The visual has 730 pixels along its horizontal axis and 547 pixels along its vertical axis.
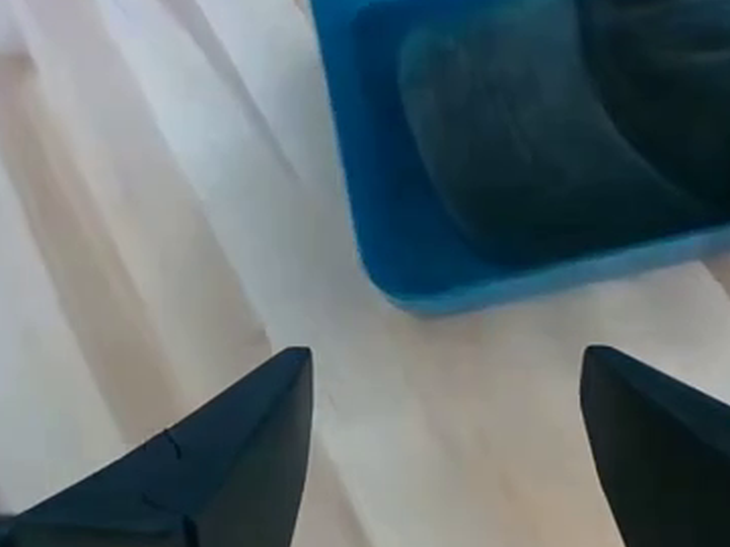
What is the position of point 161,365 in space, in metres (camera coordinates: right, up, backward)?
(-0.093, -0.043, -0.307)

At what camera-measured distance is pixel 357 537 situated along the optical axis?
26.8cm

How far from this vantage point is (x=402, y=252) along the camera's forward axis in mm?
295

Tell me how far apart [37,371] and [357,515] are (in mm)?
167

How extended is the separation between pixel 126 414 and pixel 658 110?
26.0 centimetres

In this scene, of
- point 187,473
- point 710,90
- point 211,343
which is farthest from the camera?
point 211,343

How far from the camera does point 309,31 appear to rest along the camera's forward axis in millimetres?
351

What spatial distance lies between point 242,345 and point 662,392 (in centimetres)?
24.0

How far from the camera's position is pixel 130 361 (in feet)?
1.019

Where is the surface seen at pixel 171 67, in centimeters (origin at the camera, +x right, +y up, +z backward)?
(-10.4, 11.1, -35.9)

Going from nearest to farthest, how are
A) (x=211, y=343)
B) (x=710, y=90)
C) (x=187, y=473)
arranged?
(x=187, y=473)
(x=710, y=90)
(x=211, y=343)

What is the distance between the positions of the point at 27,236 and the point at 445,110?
0.221 m

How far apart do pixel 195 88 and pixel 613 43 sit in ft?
0.699

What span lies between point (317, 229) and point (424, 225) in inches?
2.06

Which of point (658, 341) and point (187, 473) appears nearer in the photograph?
point (187, 473)

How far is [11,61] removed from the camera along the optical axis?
1.243 ft

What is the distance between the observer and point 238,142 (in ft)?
1.107

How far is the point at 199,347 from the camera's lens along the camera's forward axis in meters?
0.306

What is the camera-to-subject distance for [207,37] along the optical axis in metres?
0.361

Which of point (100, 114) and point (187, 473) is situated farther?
point (100, 114)

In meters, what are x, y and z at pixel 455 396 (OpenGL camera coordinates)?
(0.039, -0.052, -0.278)

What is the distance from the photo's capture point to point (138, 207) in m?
0.336
